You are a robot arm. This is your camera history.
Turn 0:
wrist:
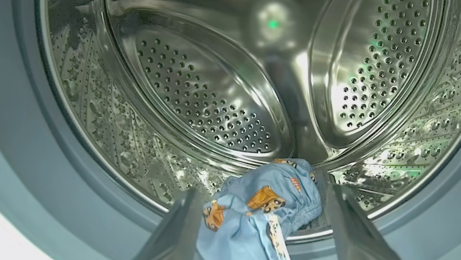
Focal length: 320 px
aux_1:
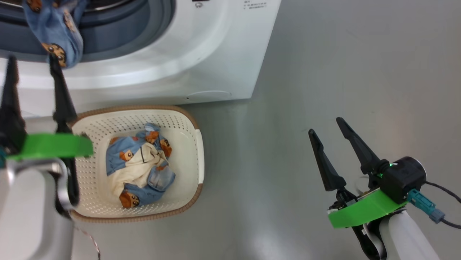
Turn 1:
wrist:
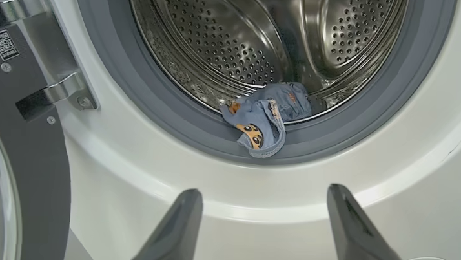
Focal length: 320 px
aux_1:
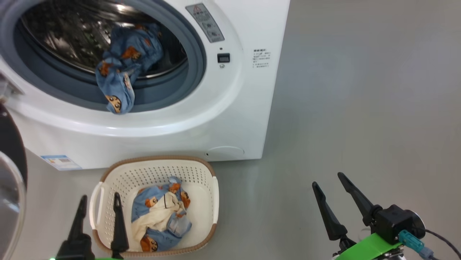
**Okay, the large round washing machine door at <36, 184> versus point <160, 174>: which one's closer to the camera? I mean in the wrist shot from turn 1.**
the large round washing machine door at <36, 184>

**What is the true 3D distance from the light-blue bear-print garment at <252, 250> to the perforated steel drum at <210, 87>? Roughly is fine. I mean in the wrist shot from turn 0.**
about 31 cm

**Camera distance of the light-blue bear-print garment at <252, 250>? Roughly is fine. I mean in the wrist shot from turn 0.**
about 21 cm

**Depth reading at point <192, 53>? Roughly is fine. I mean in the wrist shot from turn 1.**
about 65 cm

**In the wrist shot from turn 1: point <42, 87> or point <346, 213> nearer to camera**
point <346, 213>

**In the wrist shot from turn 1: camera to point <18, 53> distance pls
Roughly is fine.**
about 26 cm

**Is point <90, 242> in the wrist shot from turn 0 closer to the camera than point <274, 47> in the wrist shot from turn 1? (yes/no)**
yes

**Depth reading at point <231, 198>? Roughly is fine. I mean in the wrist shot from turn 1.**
about 38 cm

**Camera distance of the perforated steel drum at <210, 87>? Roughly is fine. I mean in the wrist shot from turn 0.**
about 49 cm

